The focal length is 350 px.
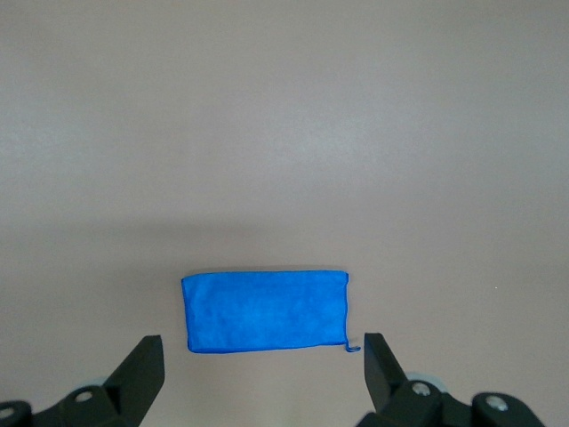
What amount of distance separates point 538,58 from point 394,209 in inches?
14.19

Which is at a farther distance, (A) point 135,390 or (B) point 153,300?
(B) point 153,300

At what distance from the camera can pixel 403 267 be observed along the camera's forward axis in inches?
24.87

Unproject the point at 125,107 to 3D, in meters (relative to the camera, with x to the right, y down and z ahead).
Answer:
(-0.277, -0.185, 0.588)

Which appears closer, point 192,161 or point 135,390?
point 135,390

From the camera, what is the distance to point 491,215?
0.625 meters

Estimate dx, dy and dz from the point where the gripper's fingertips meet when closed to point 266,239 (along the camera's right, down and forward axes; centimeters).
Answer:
(-2.6, -1.5, 45.7)

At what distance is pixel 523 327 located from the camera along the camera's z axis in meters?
0.651

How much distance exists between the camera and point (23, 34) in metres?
0.571

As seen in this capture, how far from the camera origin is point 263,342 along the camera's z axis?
636 millimetres

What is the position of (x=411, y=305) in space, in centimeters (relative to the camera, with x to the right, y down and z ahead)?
(23.2, 16.9, 64.0)

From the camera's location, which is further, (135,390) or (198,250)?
(198,250)

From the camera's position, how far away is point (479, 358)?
25.78 inches

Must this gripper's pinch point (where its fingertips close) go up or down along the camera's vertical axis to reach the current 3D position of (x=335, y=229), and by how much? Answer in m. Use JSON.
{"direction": "up", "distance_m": 0.033}

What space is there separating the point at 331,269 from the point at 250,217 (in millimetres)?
175

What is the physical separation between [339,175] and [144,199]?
1.138 ft

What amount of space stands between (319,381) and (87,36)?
74.0 cm

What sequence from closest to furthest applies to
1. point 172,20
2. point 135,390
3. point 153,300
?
point 135,390 → point 172,20 → point 153,300

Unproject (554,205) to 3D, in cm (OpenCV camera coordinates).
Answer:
(49.1, -1.8, 62.5)

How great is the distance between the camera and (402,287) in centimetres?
63.6

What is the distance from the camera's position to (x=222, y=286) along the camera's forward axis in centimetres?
62.4

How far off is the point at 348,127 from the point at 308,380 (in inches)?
18.71

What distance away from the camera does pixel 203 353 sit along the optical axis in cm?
63.8

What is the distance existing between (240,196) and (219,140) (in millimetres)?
102

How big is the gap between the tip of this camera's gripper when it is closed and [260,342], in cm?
50.6

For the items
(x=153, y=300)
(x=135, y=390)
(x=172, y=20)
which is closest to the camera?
(x=135, y=390)

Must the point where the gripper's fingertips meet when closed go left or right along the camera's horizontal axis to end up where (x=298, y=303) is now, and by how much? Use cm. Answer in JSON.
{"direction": "right", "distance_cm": 3.2}
